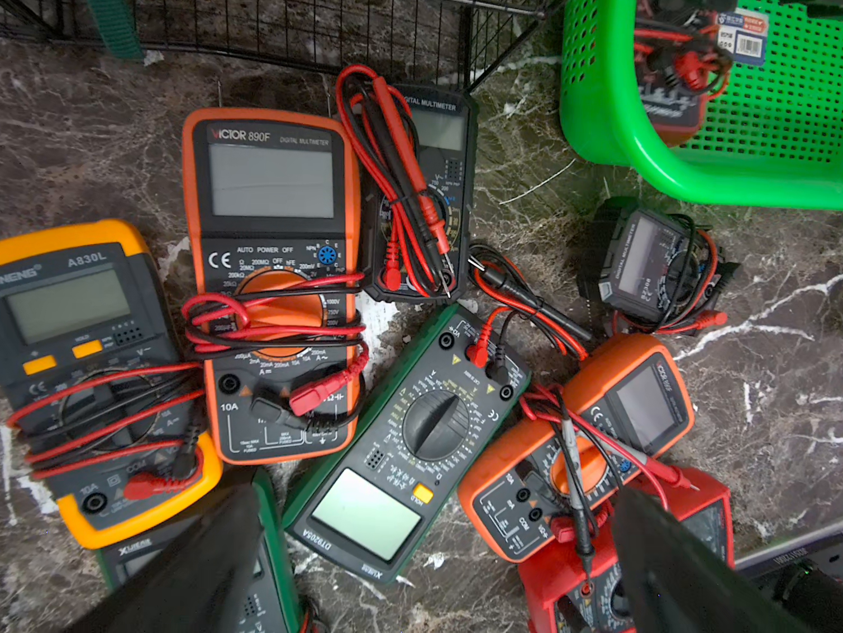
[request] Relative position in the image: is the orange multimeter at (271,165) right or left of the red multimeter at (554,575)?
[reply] left
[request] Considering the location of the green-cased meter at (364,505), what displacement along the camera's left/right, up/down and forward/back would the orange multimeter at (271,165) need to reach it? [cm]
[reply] right 3.6, down 18.2, forward 5.1
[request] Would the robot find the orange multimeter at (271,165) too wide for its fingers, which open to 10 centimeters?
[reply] no
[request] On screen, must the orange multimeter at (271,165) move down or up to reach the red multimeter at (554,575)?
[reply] down
